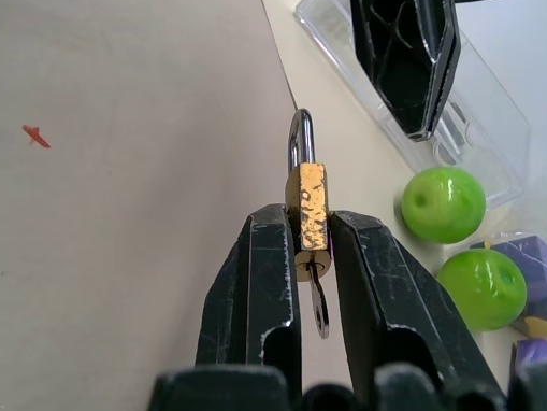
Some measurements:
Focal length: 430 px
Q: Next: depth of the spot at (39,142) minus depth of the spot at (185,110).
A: Estimated -0.08 m.
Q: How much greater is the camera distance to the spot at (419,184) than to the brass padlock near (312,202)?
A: by 0.29 m
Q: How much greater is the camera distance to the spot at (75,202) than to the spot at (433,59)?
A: Roughly 0.11 m.
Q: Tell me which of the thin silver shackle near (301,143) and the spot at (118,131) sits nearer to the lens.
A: The closer one is the thin silver shackle near (301,143).
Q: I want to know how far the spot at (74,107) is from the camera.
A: Around 0.23 m.
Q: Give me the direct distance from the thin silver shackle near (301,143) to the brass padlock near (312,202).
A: They're about 0.02 m apart.
